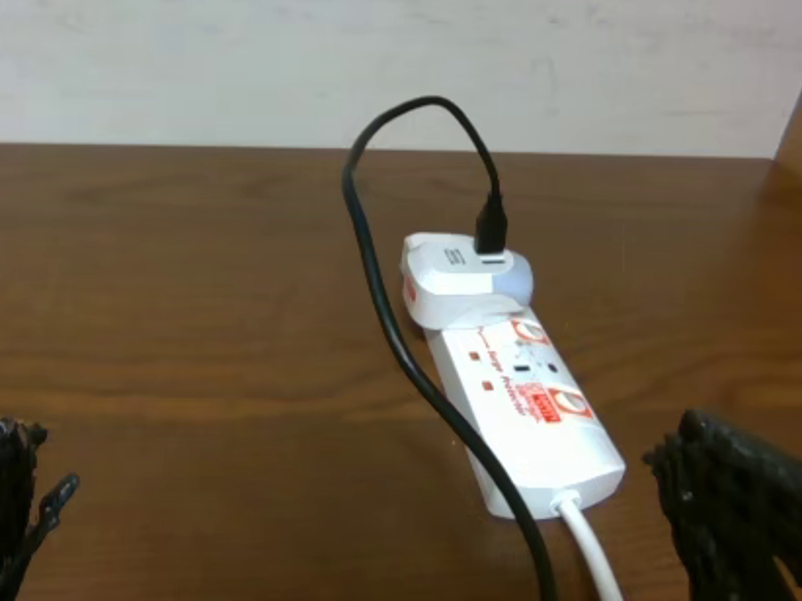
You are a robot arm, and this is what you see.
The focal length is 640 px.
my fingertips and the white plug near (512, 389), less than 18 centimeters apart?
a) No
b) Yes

a

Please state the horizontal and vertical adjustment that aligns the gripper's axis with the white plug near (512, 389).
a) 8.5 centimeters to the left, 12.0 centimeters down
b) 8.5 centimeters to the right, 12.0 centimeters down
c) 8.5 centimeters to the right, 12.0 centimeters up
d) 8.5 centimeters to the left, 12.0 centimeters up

b

